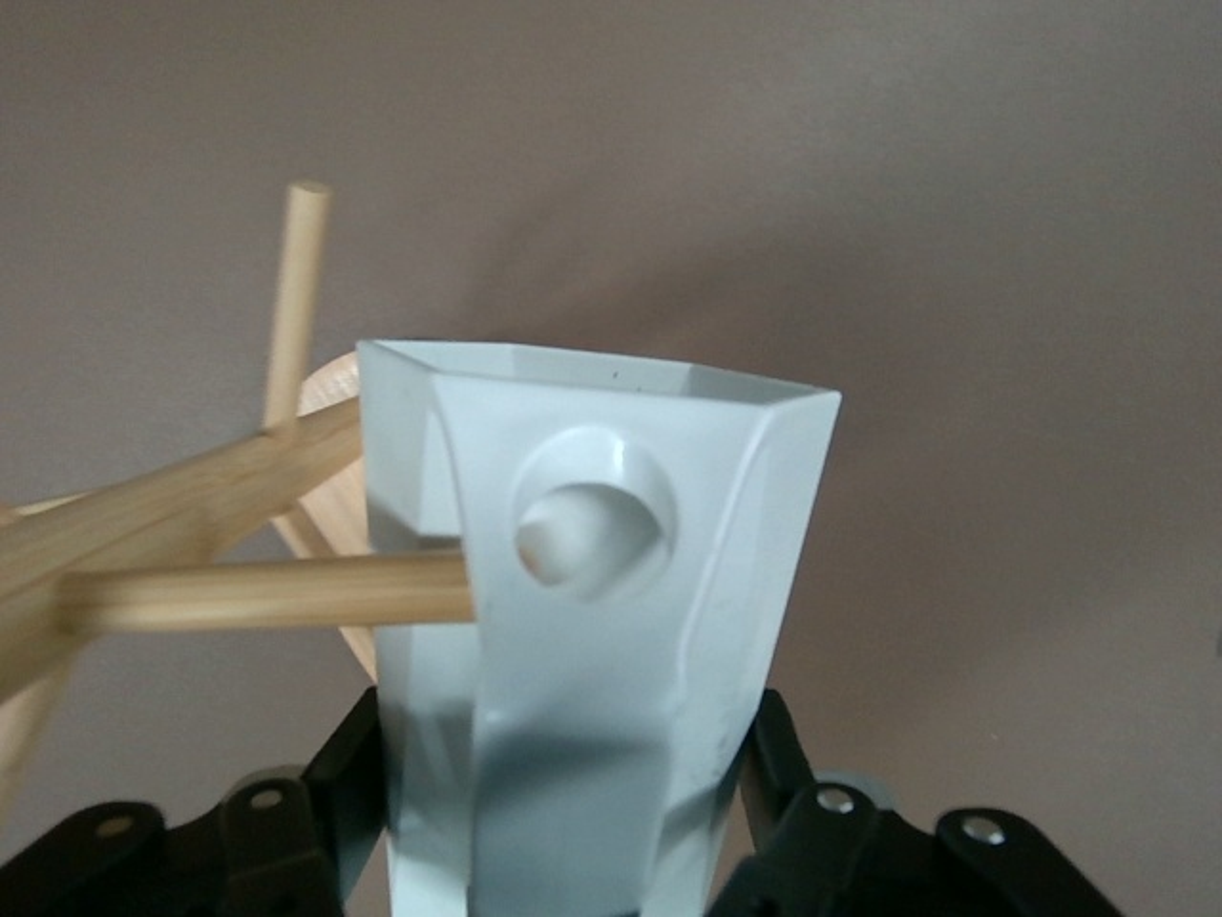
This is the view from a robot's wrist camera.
the rack peg depth estimate = 11 cm
max dimension of the rack peg = 6 cm
